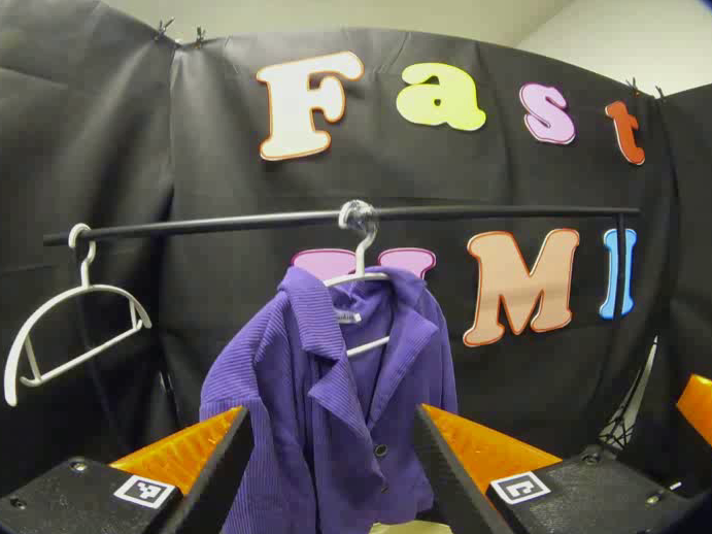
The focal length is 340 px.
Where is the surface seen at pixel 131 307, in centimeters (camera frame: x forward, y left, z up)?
(45.7, 37.4, -8.1)

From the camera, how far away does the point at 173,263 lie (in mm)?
685

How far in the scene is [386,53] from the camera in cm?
71.0

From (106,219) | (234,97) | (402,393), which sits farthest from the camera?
(234,97)

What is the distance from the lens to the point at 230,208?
694mm

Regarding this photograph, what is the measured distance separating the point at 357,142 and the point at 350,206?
425 mm

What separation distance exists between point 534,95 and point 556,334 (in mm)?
741

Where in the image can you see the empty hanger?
[68,336]

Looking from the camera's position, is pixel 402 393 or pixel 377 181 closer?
pixel 402 393

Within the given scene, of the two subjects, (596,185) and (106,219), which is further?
(596,185)

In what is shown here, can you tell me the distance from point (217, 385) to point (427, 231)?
57.8 centimetres

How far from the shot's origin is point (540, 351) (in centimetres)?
71.4

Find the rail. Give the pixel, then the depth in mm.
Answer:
(332,220), 357 mm

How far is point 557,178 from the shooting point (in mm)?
717

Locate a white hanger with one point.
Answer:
(361, 255)

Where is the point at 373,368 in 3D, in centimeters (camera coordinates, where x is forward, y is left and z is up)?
(38.5, -2.3, -14.1)

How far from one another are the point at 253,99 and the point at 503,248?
728 millimetres

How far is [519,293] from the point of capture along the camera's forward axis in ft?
2.315

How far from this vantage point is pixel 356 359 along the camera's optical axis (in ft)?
1.244

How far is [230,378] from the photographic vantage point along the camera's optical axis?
0.749 ft
